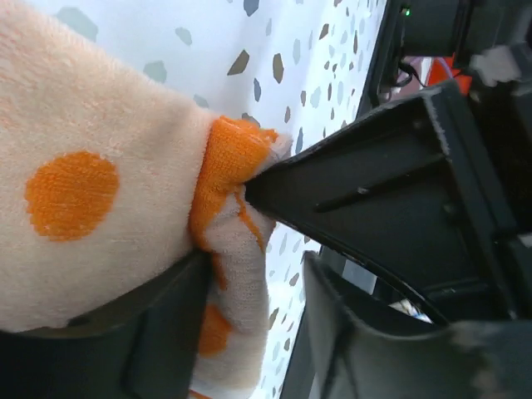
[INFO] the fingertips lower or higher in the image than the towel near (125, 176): lower
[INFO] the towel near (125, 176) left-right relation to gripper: left
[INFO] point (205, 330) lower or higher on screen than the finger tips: lower
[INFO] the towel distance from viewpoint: 100 mm
